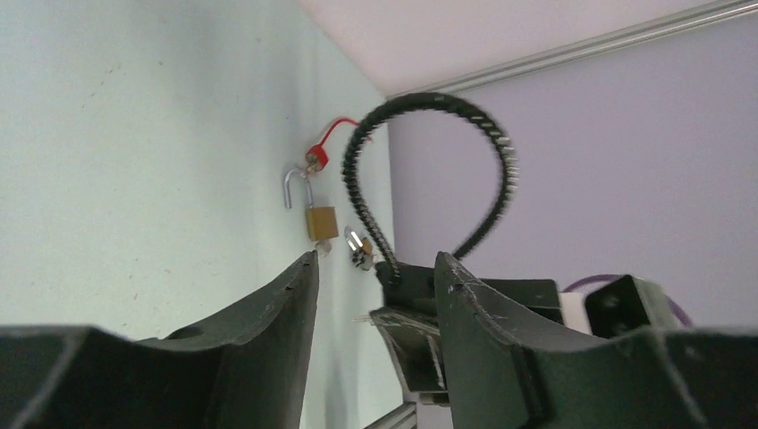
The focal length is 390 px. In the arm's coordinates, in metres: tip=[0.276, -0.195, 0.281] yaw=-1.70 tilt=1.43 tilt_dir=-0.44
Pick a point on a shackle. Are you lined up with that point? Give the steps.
Shackle: pixel (296, 170)
Going straight down, the gripper lands at: (19, 306)
Offset right in the image: about 0.272 m
Offset up in the image: about 0.230 m
Image right, in the arm's axes = (cos(yaw), sin(yaw)) = (cos(-1.70), sin(-1.70)) = (-0.129, -0.992)
Image up, in the arm's axes = (-sin(yaw), cos(yaw)) = (0.992, -0.129)
Move = offset right * image right + offset up * image up = 0.272 * (-0.129, -0.992) + 0.230 * (0.992, -0.129) = (0.193, -0.299) m
Target = tip + move = (0.276, -0.195) + (0.193, -0.299) = (0.469, -0.494) m
Distance to move = sqrt(0.193^2 + (-0.299)^2) = 0.356 m
Lined up (within 0.02 m)? 0.356 >= 0.02, so no
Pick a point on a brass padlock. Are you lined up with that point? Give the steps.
Brass padlock: pixel (319, 214)
Going straight down, the gripper lands at: (19, 306)
Offset right in the image: about 0.321 m
Offset up in the image: about 0.174 m
Image right, in the arm's axes = (cos(yaw), sin(yaw)) = (cos(-1.70), sin(-1.70)) = (-0.129, -0.992)
Image up, in the arm's axes = (-sin(yaw), cos(yaw)) = (0.992, -0.129)
Move = offset right * image right + offset up * image up = 0.321 * (-0.129, -0.992) + 0.174 * (0.992, -0.129) = (0.131, -0.341) m
Target = tip + move = (0.276, -0.195) + (0.131, -0.341) = (0.407, -0.536) m
Distance to move = sqrt(0.131^2 + (-0.341)^2) = 0.365 m
Lined up (within 0.02 m)? 0.365 >= 0.02, so no
